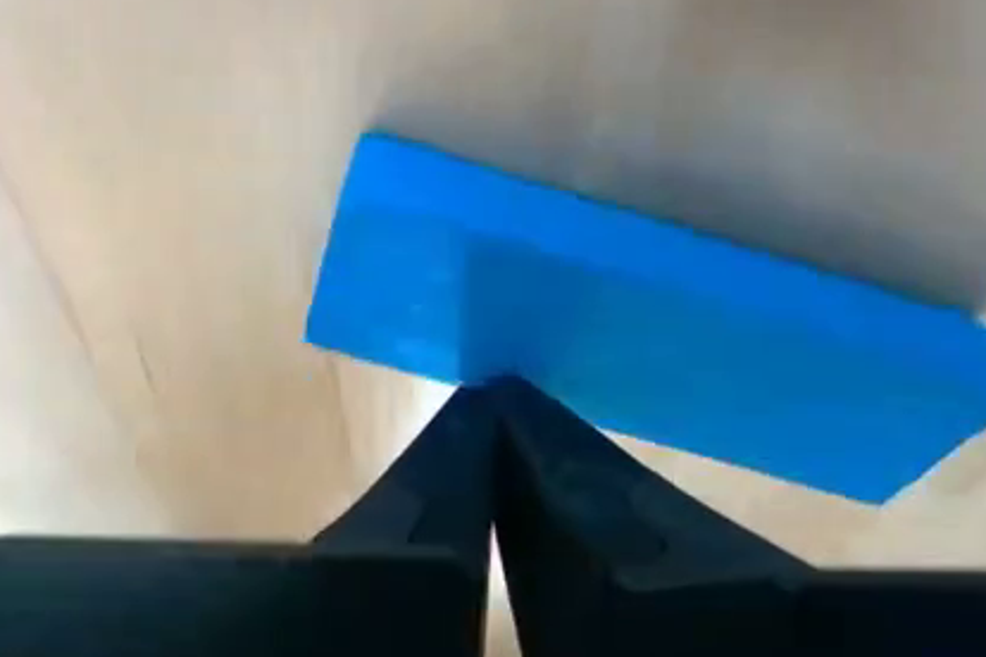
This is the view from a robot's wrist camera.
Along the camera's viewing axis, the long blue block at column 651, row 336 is 10.1cm out.
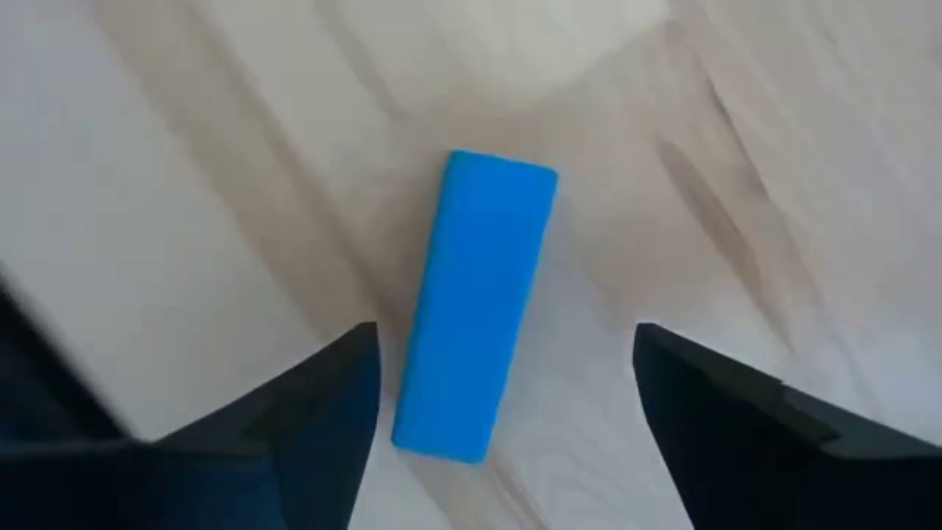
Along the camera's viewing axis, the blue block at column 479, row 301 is 10.3cm out.
